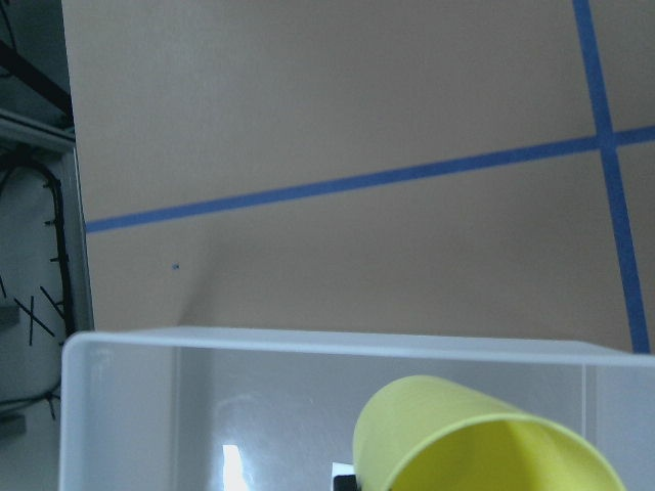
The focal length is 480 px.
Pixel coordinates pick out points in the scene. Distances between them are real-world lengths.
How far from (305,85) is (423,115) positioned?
0.296 feet

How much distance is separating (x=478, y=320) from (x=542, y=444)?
14.5 centimetres

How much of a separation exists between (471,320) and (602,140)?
0.14 meters

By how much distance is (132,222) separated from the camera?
0.38 metres

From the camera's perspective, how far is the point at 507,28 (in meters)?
0.32

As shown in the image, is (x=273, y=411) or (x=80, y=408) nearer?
(x=80, y=408)

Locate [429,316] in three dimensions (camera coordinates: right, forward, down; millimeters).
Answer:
(70, 331, 47)

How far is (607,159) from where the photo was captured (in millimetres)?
308

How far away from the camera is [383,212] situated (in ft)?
1.11

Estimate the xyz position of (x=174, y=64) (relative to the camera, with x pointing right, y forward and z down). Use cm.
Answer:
(-12.2, 37.8, -14.6)

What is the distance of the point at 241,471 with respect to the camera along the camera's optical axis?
0.36 metres

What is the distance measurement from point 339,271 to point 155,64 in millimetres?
223

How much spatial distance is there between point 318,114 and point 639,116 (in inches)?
8.37

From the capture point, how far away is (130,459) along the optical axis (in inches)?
12.87

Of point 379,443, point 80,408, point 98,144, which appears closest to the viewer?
point 379,443

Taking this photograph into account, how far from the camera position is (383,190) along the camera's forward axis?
34.0 cm

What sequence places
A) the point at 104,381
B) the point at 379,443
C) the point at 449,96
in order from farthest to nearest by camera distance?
1. the point at 449,96
2. the point at 104,381
3. the point at 379,443

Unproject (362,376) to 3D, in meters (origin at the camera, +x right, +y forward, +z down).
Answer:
(0.025, 0.338, 0.091)

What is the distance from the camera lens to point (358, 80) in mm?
345

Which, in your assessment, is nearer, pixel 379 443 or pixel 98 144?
pixel 379 443

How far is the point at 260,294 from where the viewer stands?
0.36 m

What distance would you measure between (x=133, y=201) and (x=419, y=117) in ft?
0.76
